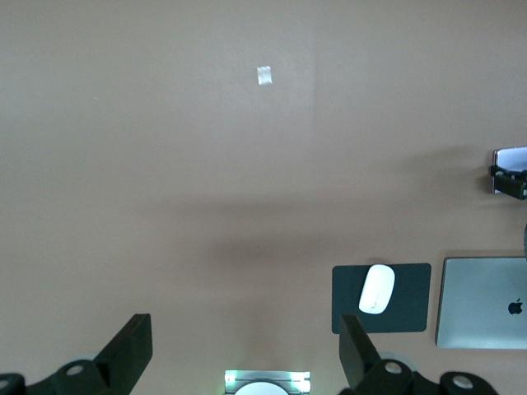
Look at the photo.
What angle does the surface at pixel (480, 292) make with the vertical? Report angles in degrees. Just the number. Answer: 90
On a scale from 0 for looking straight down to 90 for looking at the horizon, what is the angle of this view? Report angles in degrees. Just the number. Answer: 13
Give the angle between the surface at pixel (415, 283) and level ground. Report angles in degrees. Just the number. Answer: 0
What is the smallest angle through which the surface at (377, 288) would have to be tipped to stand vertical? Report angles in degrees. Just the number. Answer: 89
